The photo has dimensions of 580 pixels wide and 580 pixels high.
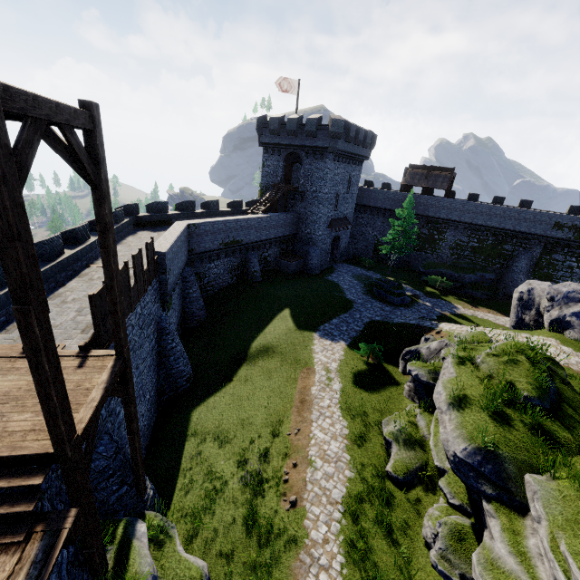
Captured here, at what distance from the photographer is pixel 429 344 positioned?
17859 millimetres

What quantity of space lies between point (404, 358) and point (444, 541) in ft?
35.8

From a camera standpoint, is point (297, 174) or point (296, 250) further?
point (297, 174)

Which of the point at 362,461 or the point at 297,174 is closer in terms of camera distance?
the point at 362,461

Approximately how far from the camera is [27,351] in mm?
4348

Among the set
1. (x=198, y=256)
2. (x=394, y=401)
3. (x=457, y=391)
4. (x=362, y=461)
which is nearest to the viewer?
(x=457, y=391)

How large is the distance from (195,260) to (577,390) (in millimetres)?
25446

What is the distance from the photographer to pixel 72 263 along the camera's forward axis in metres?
14.0

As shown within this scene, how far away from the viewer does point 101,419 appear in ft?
30.9

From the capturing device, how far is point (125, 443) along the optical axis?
11.8 meters

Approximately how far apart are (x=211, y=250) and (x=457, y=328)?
20.6 m

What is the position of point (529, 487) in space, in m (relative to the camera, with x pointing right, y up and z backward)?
(6.58, -5.41, -7.96)

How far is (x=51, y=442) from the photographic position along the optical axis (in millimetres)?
5090

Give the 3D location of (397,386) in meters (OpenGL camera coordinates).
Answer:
(6.51, -5.85, -17.58)

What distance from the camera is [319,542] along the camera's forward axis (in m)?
9.78

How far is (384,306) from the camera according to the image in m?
27.9

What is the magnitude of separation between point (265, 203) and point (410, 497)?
2996 cm

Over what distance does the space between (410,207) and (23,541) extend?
37692 millimetres

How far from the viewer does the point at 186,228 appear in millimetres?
22438

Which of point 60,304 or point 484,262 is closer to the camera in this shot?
point 60,304

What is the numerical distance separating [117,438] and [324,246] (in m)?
31.5

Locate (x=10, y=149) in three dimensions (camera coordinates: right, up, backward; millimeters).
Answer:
(-3493, 1749, -3623)

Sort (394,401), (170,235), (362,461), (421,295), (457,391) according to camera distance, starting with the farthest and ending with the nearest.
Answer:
1. (421,295)
2. (170,235)
3. (394,401)
4. (362,461)
5. (457,391)
